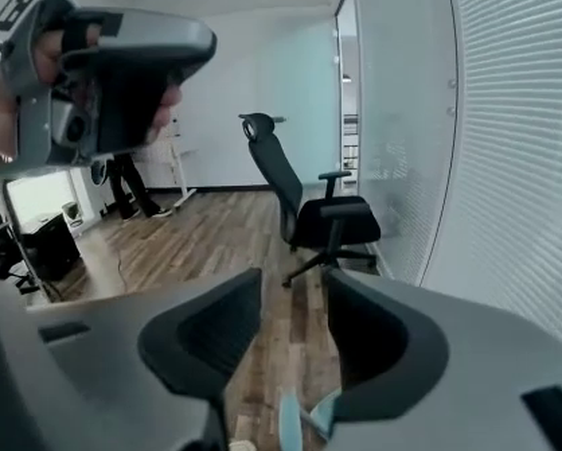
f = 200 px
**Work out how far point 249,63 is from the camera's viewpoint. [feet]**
roughly 6.8 ft

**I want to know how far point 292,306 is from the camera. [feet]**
roughly 4.3 ft

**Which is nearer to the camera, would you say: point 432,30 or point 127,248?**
point 432,30

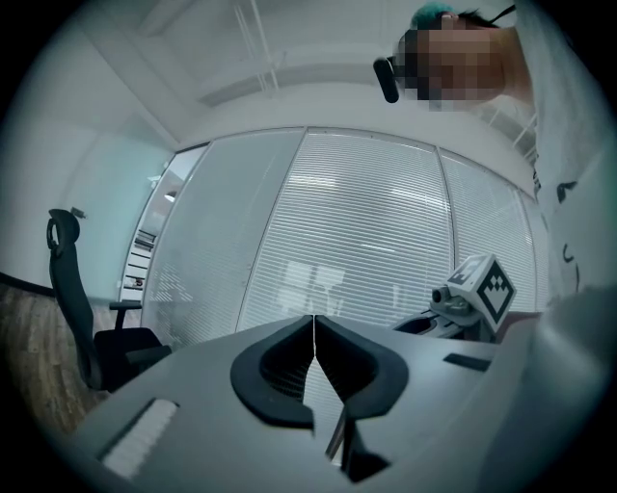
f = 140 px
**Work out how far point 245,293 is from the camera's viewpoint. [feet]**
roughly 2.5 ft

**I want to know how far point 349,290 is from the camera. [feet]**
roughly 2.2 ft

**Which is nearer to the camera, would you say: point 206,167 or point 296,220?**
point 296,220

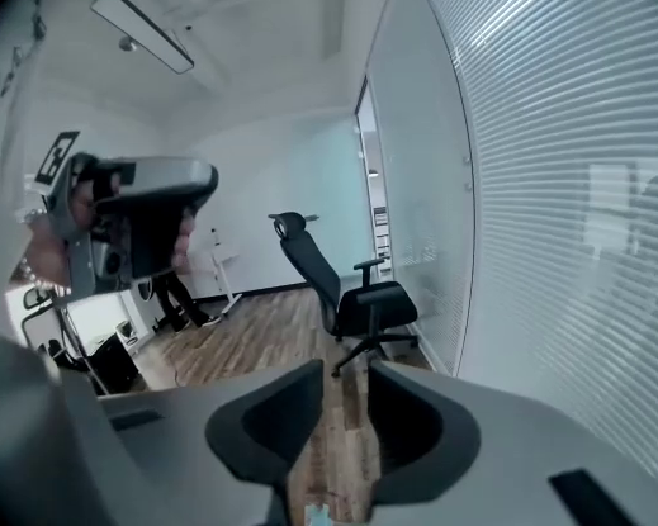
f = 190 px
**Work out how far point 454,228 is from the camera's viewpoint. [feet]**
roughly 2.4 ft

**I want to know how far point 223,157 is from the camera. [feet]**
roughly 8.2 ft

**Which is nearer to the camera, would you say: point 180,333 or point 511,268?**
point 511,268

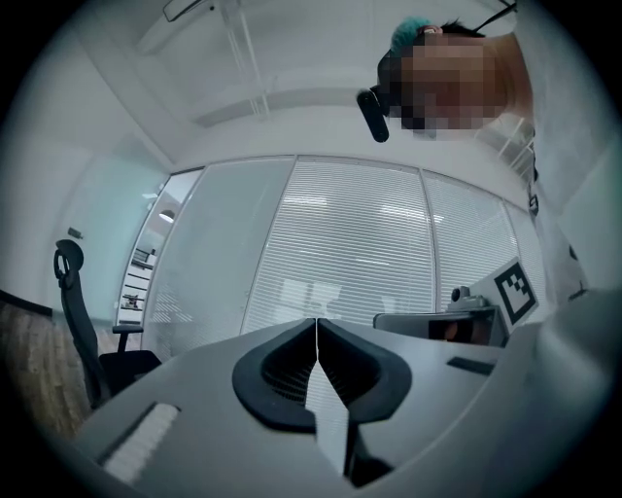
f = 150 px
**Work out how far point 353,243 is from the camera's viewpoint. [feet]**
roughly 2.9 ft

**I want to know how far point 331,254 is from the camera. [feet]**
roughly 2.8 ft

